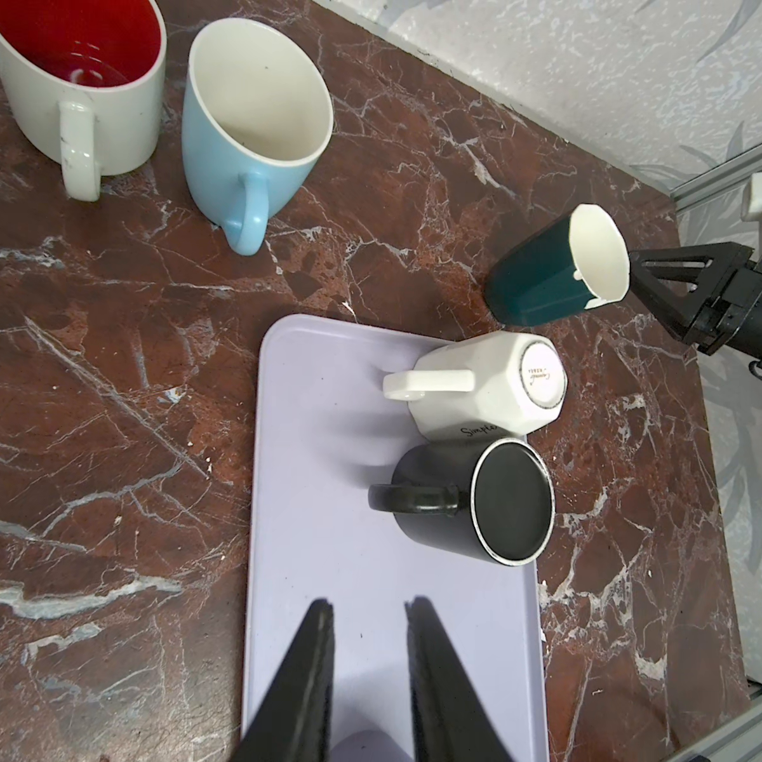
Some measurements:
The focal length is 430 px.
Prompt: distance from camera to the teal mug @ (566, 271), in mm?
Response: about 364 millimeters

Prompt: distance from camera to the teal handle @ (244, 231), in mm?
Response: about 244 millimeters

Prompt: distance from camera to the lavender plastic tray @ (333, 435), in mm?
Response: about 338 millimeters

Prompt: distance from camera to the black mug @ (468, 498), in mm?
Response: about 274 millimeters

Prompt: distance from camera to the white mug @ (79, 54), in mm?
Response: about 272 millimeters

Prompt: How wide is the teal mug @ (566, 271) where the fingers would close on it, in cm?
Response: about 7.7 centimeters

